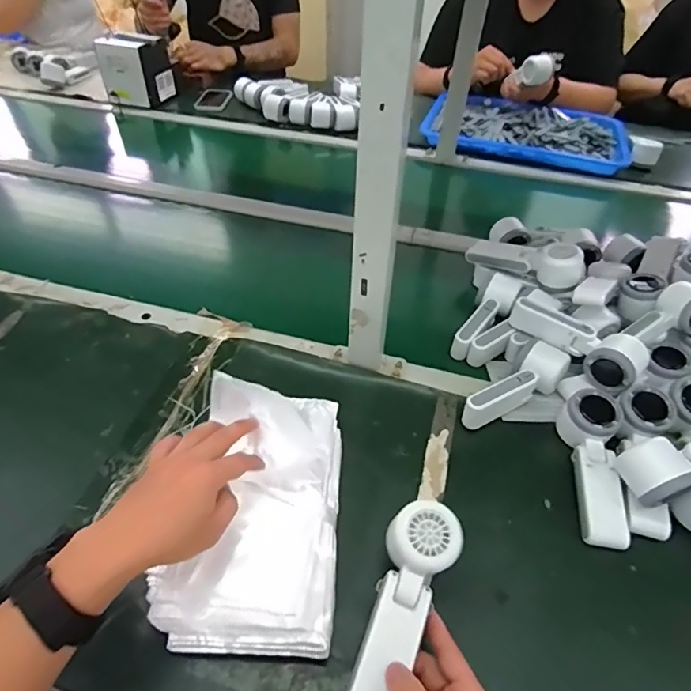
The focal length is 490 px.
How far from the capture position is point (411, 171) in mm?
1180

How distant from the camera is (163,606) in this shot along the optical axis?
1.348ft

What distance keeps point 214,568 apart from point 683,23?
173.5 centimetres

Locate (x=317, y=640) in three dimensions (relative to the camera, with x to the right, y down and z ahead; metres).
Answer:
(-0.023, 0.241, 0.398)

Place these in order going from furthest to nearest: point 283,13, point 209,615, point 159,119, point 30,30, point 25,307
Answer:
point 30,30 > point 283,13 > point 159,119 > point 25,307 > point 209,615

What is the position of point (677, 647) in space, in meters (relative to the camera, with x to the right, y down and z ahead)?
(0.296, 0.269, 0.435)

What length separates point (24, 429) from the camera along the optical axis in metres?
0.571

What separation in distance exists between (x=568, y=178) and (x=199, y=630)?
3.639 ft

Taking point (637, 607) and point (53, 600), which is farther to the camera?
point (637, 607)

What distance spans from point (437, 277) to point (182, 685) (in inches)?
39.45

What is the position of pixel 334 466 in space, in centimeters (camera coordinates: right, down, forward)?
(-1.2, 12.7, 51.4)

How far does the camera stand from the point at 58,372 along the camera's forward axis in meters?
0.630

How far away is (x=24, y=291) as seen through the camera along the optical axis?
74.5 cm

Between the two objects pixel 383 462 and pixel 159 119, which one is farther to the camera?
pixel 159 119

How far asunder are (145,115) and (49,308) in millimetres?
810

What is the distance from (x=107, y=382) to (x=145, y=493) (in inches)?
11.15

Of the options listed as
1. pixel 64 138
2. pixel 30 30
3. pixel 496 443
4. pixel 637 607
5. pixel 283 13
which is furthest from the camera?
pixel 64 138

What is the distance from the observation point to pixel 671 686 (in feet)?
1.352

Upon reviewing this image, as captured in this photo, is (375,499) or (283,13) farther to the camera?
(283,13)

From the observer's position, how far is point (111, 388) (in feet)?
2.013

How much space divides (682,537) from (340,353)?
0.432 meters

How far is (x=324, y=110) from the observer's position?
1174 mm

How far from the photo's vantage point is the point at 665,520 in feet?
1.615
